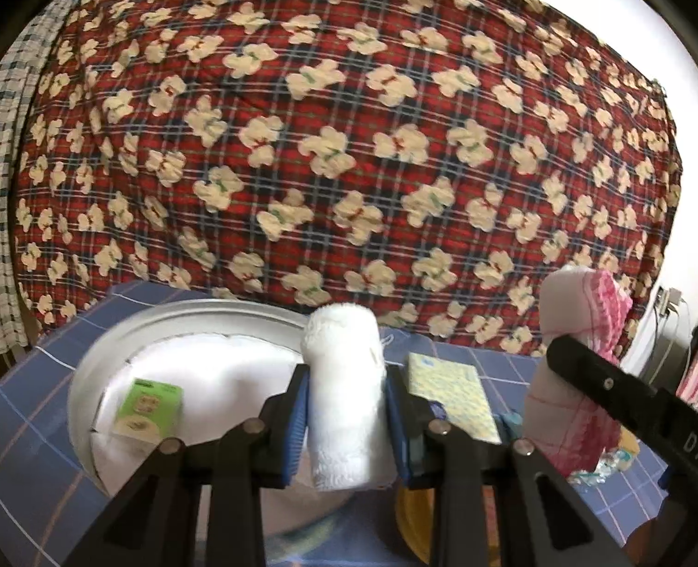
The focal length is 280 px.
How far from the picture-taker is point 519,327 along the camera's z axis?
0.50m

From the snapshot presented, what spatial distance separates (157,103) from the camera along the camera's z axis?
0.31m

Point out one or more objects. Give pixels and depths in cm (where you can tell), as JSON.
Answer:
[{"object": "rolled white towel", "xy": [343, 393], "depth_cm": 9.8}, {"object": "round metal tin", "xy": [101, 356]}, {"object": "yellow lid", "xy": [415, 527], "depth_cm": 12.6}, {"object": "small green box", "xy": [149, 409], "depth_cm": 16.9}, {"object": "red bear-print quilt", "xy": [355, 148], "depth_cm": 35.6}]

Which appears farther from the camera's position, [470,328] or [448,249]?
[470,328]

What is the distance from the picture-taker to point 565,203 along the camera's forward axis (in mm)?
399

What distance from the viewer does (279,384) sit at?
0.29m

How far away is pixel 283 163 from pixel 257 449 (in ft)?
1.20

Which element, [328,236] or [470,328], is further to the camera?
[470,328]

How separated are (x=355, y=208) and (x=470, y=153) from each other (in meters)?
0.20

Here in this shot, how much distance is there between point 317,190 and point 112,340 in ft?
1.02

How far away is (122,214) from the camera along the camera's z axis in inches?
15.60

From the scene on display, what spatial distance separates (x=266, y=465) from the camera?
0.206 feet

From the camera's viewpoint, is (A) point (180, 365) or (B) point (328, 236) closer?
(A) point (180, 365)

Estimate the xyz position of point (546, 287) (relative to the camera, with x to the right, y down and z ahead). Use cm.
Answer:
(10.5, 0.0, 12.4)

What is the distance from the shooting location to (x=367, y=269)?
426 millimetres

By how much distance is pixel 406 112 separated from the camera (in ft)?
1.11

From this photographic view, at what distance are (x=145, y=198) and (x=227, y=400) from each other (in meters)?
0.37

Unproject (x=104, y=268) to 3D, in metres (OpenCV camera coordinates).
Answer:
(-0.510, -0.042, 0.426)
